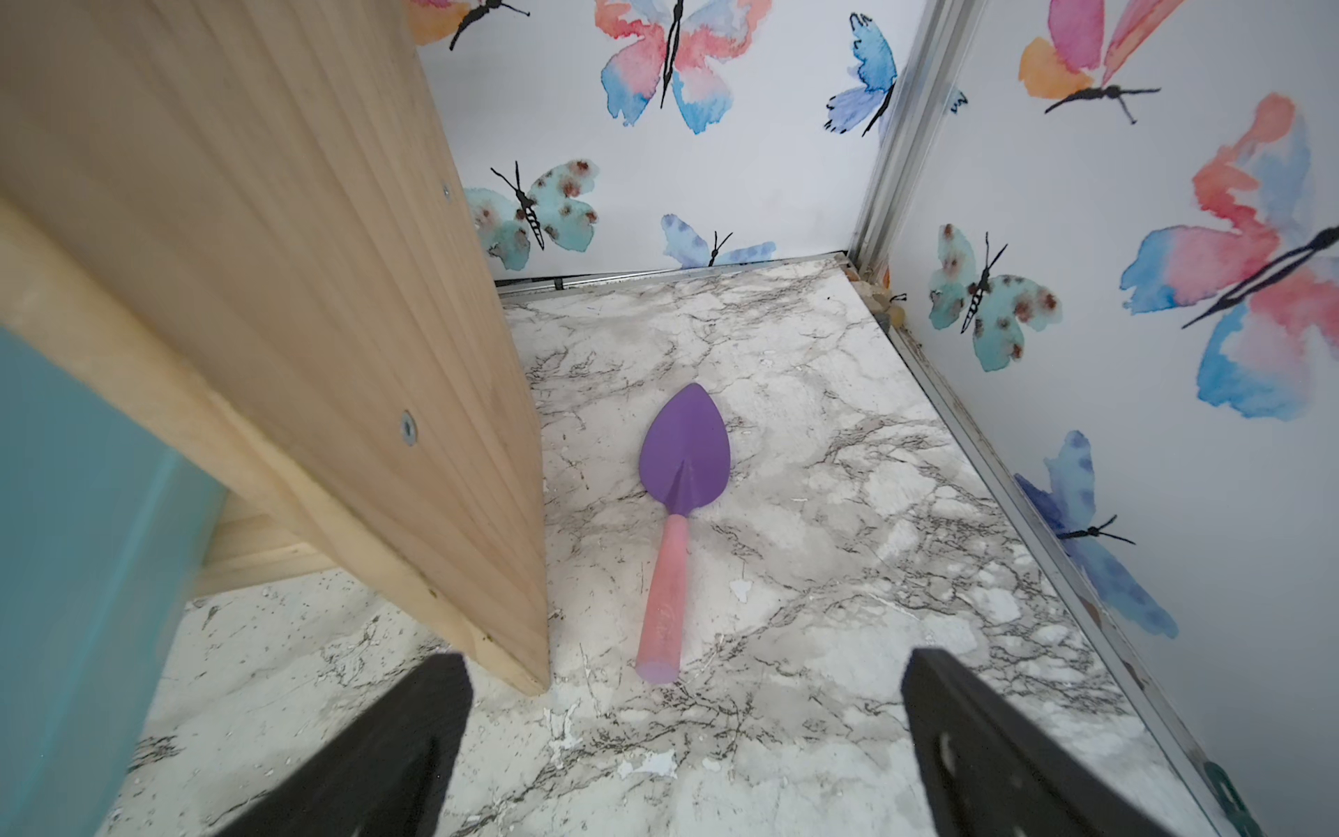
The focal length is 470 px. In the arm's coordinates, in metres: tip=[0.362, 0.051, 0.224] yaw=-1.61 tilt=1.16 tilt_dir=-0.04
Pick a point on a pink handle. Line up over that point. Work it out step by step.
Pink handle: pixel (666, 600)
Where the gripper would land: (668, 779)
Error right in the image ≈ -0.003 m
Error up in the image ≈ 0.080 m
Image right, in the arm's axes = (cos(yaw), sin(yaw)) = (cos(-1.61), sin(-1.61)) = (-0.039, -0.999)
Image up, in the arm's axes = (-sin(yaw), cos(yaw)) = (0.999, -0.039)
Move = error right × image right + error up × image up = -0.003 × (-0.039, -0.999) + 0.080 × (0.999, -0.039) = (0.080, 0.000) m
New position = tip + move = (0.362, 0.051) + (0.080, 0.000) = (0.442, 0.051) m
Length of the move = √(0.080² + 0.000²) = 0.080 m
Lined up already (within 0.02 m)? 0.080 ≥ 0.02, so no
